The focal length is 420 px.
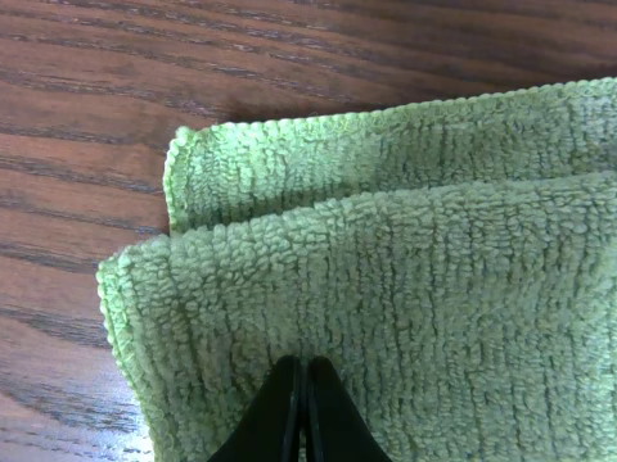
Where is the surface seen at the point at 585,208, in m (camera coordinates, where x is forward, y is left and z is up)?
(0.084, -0.056, 0.005)

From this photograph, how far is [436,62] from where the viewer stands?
101 mm

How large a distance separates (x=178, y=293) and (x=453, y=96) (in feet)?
0.255

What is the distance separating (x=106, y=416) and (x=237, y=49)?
0.095m

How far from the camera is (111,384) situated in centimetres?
9.9

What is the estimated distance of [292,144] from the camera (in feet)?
0.308

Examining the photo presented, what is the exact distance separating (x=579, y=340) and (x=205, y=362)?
7.8 centimetres

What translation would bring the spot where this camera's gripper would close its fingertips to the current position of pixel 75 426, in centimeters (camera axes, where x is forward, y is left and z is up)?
(0.4, 5.4, -1.4)

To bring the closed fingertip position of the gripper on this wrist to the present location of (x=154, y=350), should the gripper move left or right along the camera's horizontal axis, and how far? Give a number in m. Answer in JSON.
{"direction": "left", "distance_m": 0.028}

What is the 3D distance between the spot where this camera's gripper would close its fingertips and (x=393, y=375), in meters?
0.022

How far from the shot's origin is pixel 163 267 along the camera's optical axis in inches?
3.25

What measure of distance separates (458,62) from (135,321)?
3.69 inches

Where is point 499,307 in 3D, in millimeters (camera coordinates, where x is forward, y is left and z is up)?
(87, -40, -16)

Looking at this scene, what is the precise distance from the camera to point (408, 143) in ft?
0.310

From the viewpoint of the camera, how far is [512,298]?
0.285 feet

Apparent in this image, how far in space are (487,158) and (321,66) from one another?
4.4cm

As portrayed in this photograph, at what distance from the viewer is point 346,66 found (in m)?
0.101

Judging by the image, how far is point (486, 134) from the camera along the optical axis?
95 mm

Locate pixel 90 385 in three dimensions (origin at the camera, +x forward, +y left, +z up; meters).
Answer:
(0.099, 0.053, -0.038)

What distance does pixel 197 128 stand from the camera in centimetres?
10.1

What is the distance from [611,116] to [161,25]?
0.353ft
